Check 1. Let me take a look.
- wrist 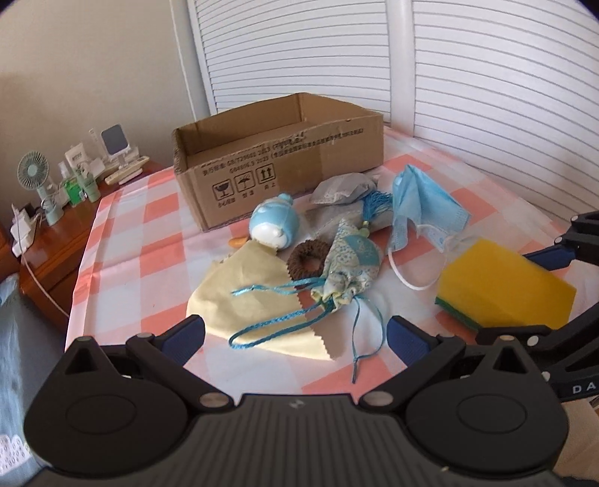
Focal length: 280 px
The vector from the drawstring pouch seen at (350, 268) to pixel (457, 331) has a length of 9 centimeters.
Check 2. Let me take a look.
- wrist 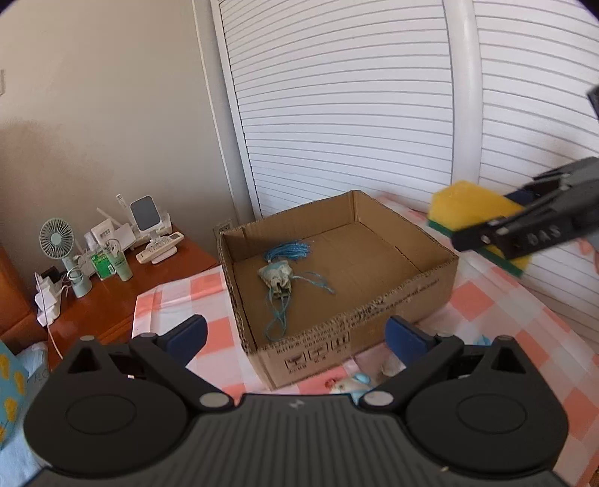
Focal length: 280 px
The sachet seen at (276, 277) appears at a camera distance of 36 centimeters.
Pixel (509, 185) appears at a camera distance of 34 centimeters.
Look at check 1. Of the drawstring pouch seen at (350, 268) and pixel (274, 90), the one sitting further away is pixel (274, 90).
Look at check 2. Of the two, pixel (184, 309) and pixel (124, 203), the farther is pixel (124, 203).
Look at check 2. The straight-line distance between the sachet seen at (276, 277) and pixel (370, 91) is 41 centimeters.
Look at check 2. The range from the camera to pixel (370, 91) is 48 centimeters.
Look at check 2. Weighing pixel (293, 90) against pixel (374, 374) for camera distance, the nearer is pixel (374, 374).
